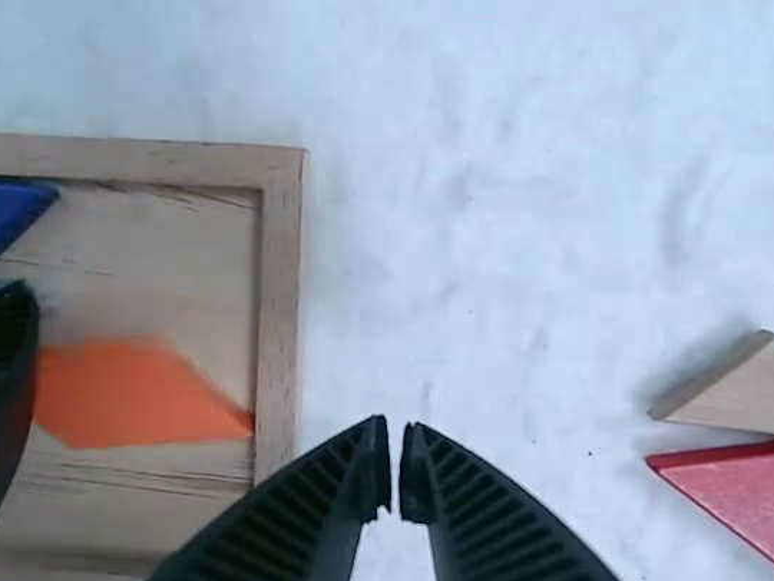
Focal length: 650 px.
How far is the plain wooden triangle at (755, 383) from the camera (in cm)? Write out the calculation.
Actual size ≈ 2.4 cm
Edge pixels: (750, 431), (762, 330)
Apparent size = √((762 − 750)² + (431 − 330)²) = 102 px
Depth = focal length × actual size / apparent size = 650 × 2.4 / 102 = 15.3 cm
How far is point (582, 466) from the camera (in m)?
0.167
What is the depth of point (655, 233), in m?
0.154
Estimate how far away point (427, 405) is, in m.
0.166
